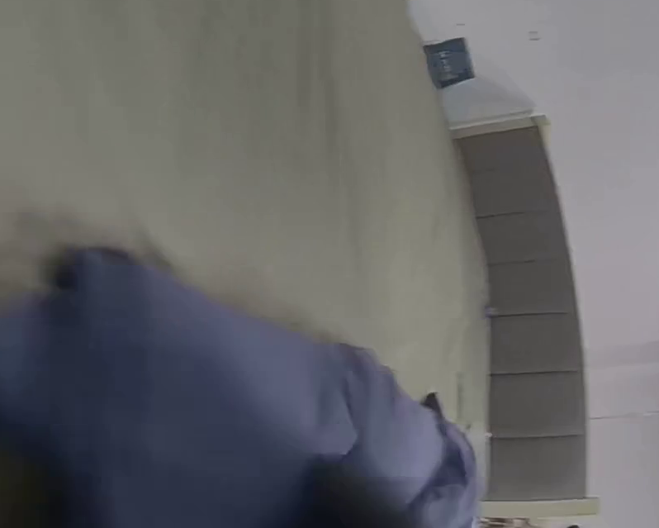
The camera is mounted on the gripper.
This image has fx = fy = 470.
Of the spot at pixel (433,275) and the spot at pixel (292,233), the camera is farther from the spot at pixel (433,275).
For the spot at pixel (410,299) versus the spot at pixel (625,171), the deeper object is the spot at pixel (625,171).
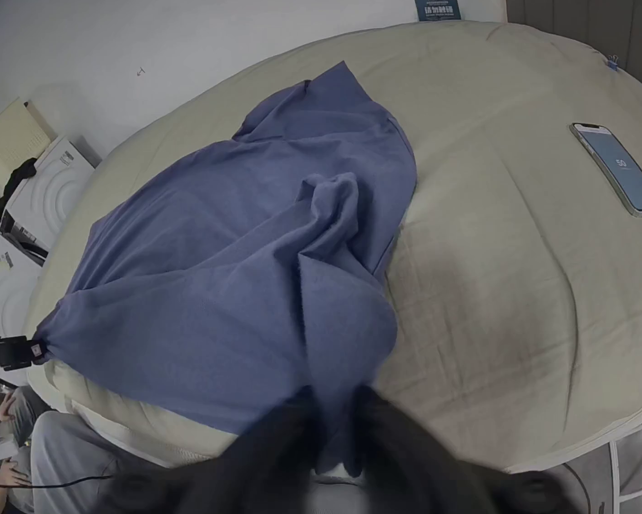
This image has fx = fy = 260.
Of the spot at pixel (358,137) and the spot at pixel (285,55), the camera is farther from the spot at pixel (285,55).
For the spot at pixel (143,235) versus the spot at pixel (530,264), the deeper object is the spot at pixel (143,235).
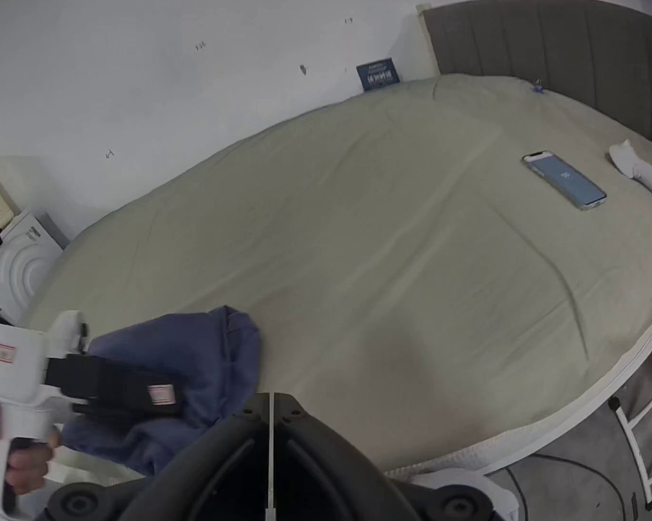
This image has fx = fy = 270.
Of the spot at pixel (443,122) and the spot at pixel (466,387), the camera is farther from the spot at pixel (443,122).
For the spot at pixel (189,414) versus the spot at pixel (169,111), the deeper object is the spot at pixel (169,111).
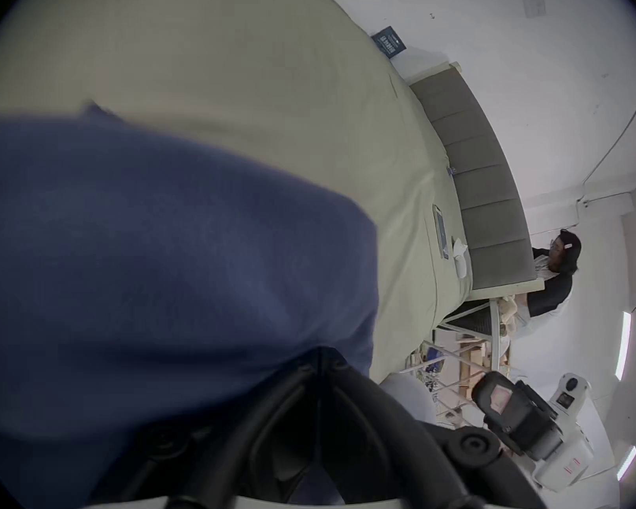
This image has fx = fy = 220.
Of the spot at pixel (458,182) and the spot at pixel (368,203), the camera is farther from the spot at pixel (458,182).
For the spot at pixel (350,184) versus the spot at pixel (500,270), the deeper object is the spot at pixel (500,270).
